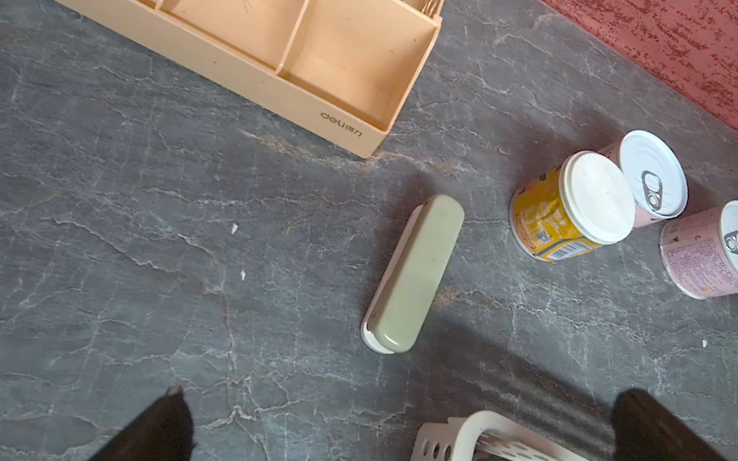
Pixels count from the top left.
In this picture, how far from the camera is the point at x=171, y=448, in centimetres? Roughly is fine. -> 10 centimetres
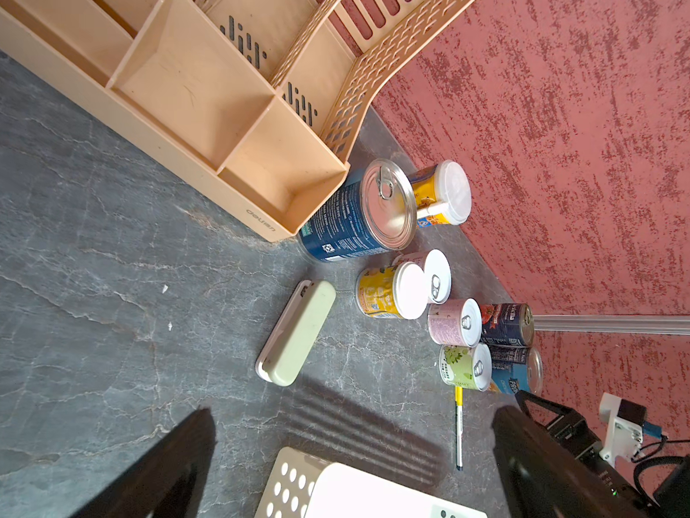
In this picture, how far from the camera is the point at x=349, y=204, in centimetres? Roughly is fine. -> 27 centimetres
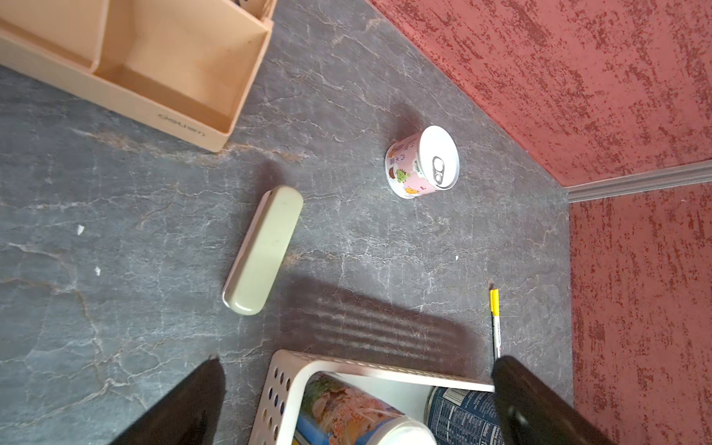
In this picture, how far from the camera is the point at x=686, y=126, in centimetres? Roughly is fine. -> 51 centimetres
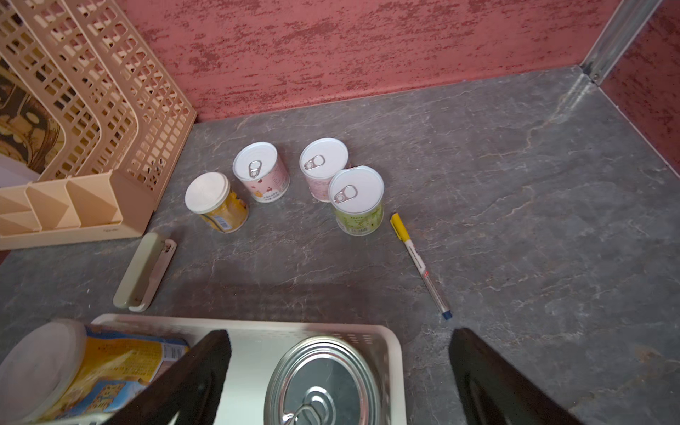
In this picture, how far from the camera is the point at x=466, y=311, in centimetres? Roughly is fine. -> 28 centimetres
